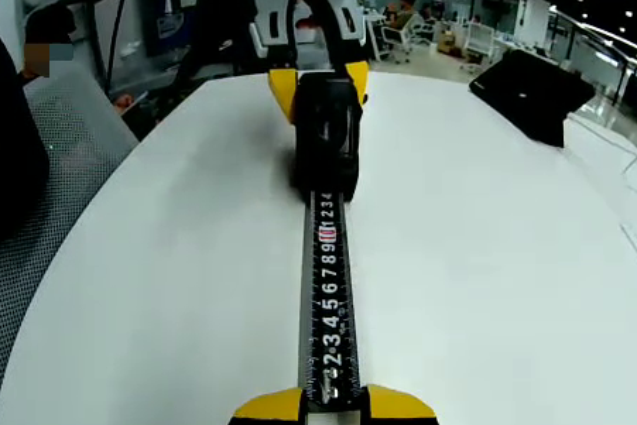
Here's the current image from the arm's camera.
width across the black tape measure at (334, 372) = 0.9 in
